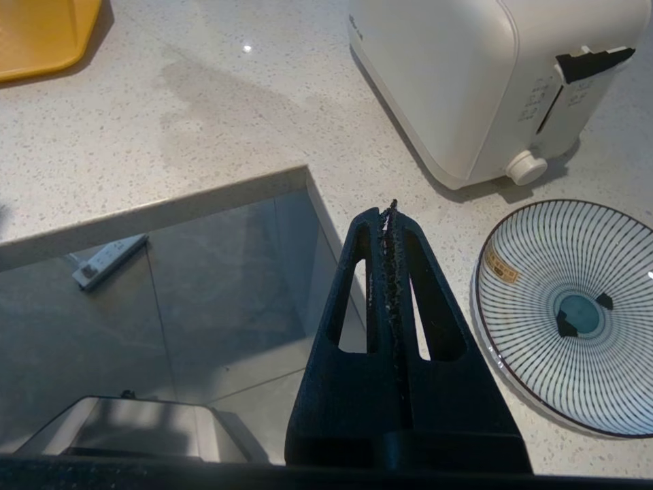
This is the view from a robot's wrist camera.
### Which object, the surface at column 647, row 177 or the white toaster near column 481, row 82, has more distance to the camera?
The surface at column 647, row 177

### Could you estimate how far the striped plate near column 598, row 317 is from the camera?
~362 mm

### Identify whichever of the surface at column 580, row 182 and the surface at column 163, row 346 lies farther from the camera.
The surface at column 163, row 346

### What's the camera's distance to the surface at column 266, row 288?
~1228 mm

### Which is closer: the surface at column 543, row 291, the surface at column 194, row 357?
The surface at column 543, row 291

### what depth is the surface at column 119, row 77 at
~442 mm

